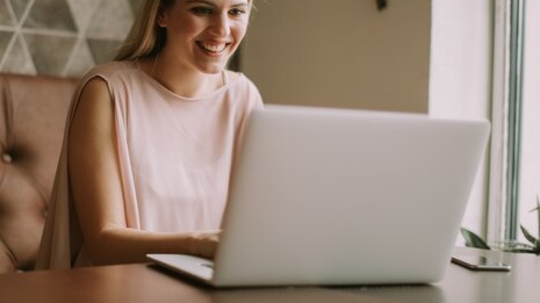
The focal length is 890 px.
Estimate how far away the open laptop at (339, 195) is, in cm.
102.8
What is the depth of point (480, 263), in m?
1.274
